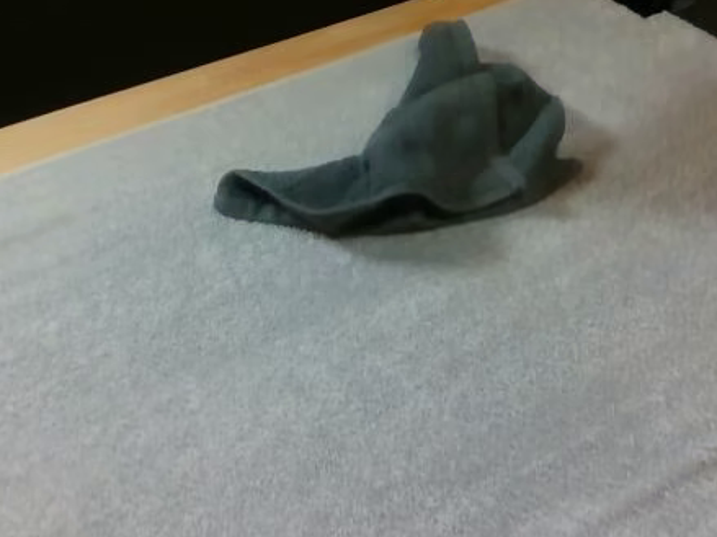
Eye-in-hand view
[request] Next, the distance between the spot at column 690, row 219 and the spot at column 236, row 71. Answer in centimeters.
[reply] 31.0 cm
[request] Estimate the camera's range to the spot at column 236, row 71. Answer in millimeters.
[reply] 672 mm
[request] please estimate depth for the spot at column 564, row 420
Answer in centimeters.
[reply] 47.2 cm
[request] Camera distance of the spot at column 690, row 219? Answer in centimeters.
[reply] 58.0 cm
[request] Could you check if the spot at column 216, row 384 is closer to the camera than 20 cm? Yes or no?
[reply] No
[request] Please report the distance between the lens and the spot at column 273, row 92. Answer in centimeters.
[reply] 66.1 cm
